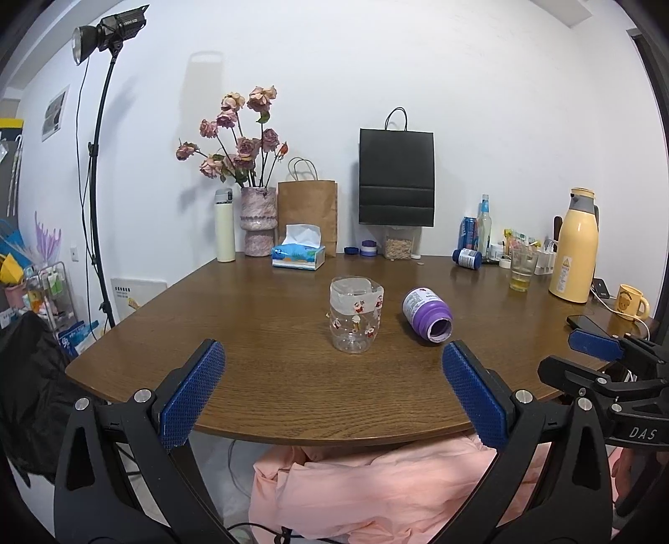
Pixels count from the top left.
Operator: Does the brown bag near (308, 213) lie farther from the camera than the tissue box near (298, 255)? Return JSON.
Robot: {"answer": true}
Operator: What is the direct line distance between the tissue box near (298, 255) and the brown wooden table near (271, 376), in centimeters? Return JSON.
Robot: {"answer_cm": 45.5}
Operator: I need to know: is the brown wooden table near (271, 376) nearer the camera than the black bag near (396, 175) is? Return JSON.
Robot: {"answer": true}
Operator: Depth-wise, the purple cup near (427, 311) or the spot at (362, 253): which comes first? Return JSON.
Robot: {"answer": "purple cup near (427, 311)"}
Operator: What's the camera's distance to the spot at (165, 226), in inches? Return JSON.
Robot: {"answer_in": 36.5}
